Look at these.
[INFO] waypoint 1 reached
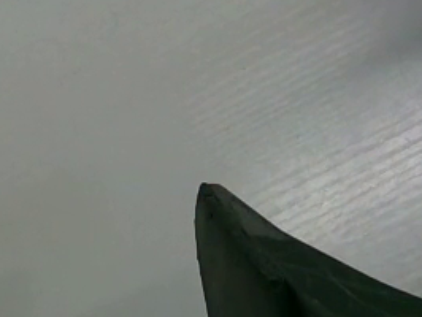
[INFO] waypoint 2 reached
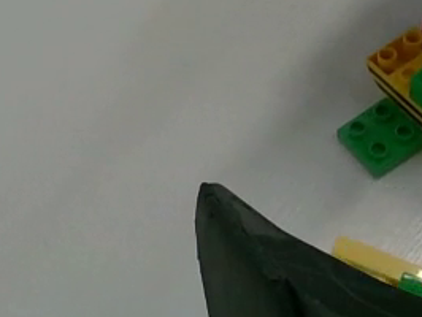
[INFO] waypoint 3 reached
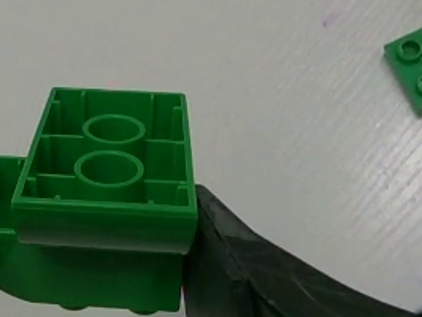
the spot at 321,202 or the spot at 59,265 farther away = spot at 321,202
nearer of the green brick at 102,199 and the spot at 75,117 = green brick at 102,199
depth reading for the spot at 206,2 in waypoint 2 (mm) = 411
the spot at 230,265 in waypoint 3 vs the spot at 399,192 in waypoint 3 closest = spot at 230,265 in waypoint 3
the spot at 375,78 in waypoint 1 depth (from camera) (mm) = 255
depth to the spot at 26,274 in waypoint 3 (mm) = 127
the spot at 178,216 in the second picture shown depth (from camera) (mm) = 347
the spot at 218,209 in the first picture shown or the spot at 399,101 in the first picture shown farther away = spot at 399,101 in the first picture shown
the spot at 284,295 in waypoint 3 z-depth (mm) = 83
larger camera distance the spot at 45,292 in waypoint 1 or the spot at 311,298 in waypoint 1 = spot at 45,292 in waypoint 1
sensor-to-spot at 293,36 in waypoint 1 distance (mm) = 260
